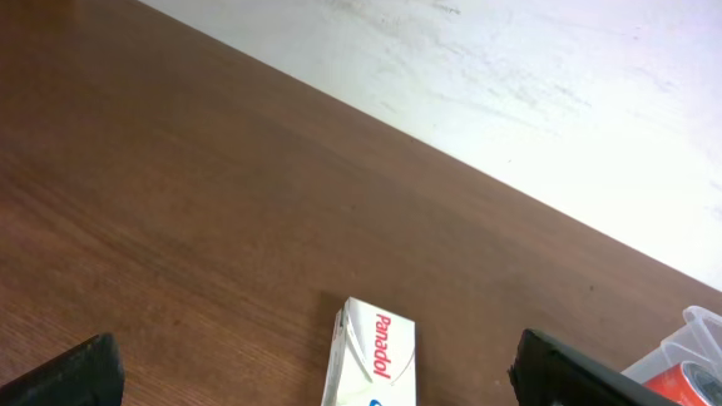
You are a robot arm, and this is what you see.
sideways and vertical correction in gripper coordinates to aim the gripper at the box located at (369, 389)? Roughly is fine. right by 3 centimetres; down by 12 centimetres
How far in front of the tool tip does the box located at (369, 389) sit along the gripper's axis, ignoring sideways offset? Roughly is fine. roughly 9 centimetres
